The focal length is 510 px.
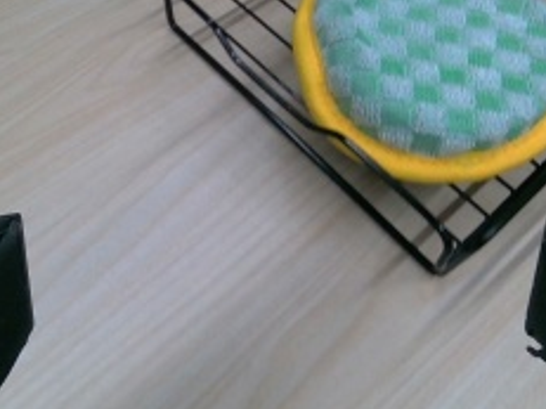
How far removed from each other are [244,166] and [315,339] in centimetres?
8.9

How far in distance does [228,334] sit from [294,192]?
75mm

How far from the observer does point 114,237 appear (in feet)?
0.758

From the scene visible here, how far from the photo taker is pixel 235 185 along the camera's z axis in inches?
9.78

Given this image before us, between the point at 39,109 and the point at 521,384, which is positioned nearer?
the point at 521,384

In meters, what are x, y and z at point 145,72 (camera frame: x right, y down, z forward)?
(-0.070, -0.072, 0.276)

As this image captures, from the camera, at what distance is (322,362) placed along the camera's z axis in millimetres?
214

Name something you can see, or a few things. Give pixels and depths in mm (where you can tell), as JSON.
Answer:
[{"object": "wire basket", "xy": [440, 261]}, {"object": "pot holder", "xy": [440, 53], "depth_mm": 211}]

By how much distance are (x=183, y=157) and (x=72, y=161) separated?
5.5 cm

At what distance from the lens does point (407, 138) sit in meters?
0.203

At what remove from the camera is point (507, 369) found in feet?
0.725

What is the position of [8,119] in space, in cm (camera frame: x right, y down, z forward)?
(-13.8, -4.4, 25.6)

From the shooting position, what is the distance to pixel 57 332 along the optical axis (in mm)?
209

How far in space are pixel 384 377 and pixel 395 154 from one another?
0.298 ft

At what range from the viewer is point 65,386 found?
20.0 centimetres

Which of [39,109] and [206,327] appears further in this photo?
[39,109]

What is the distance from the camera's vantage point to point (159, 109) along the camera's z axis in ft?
0.870

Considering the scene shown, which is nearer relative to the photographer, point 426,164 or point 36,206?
point 426,164
